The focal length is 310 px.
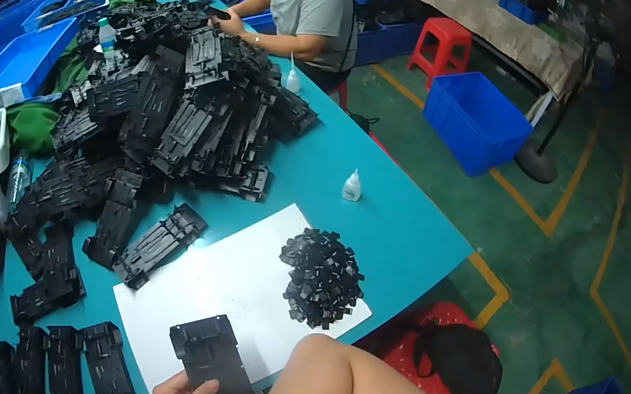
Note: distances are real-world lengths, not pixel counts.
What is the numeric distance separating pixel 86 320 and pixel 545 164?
240.0 centimetres

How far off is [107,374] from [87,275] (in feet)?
0.678

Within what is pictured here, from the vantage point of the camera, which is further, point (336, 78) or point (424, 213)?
point (336, 78)

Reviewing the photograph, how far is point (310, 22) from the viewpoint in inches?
32.97

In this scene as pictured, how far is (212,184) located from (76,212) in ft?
1.034

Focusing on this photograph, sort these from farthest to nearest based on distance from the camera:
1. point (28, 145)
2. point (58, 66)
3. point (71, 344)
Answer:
point (58, 66)
point (28, 145)
point (71, 344)

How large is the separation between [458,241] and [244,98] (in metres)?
0.499

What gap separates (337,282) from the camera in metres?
0.501

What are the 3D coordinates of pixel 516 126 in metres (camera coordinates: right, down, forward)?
(1.278, -0.379, 1.613)

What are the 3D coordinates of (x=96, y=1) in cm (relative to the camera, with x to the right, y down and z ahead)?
(-113.2, -99.4, 106.4)

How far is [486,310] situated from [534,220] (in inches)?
26.82

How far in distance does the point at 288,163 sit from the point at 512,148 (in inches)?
64.88

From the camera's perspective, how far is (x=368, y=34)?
197.8cm

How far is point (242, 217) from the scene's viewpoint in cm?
57.0

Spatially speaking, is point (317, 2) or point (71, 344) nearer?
point (71, 344)

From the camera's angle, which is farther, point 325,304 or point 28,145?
point 28,145

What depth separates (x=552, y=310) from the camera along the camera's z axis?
123.2cm

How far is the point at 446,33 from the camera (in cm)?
172.5

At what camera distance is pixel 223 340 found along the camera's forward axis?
0.323 m

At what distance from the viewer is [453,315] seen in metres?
0.730

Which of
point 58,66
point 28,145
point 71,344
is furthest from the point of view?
point 58,66

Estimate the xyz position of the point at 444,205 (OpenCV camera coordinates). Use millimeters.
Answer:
(673, 60, 1513)

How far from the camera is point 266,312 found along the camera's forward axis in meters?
0.464
